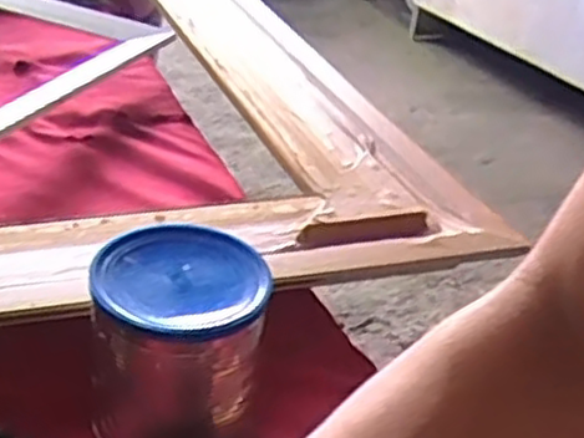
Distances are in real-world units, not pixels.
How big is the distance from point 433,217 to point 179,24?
20.95 inches

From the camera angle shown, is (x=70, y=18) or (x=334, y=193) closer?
(x=334, y=193)

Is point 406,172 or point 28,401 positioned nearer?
point 28,401

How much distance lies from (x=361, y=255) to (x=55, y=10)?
0.618 meters

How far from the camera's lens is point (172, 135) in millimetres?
885

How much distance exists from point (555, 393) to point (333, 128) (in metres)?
0.584

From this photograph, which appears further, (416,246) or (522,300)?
(416,246)

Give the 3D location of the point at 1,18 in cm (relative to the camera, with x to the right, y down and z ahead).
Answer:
(-37.7, -26.4, 107.7)

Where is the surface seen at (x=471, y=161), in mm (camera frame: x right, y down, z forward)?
(544, -179, 2748)

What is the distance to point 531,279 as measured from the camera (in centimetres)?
30.0

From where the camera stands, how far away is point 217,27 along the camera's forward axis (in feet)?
3.633

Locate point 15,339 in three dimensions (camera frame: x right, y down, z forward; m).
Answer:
(-0.176, 0.077, 0.527)

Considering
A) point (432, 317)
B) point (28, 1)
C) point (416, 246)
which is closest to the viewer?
point (416, 246)

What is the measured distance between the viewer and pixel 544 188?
2725 mm

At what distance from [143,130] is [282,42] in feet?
0.827

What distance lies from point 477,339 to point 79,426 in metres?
0.306

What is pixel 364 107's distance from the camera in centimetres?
89.4

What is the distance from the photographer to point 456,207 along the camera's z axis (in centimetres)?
73.1

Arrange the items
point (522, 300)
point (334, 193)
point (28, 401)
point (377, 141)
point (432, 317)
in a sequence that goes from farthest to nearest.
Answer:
point (432, 317)
point (377, 141)
point (334, 193)
point (28, 401)
point (522, 300)

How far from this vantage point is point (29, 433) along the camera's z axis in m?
0.506

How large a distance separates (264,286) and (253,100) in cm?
46.0

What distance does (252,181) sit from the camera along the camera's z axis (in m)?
2.558

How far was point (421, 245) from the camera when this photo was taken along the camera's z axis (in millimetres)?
671
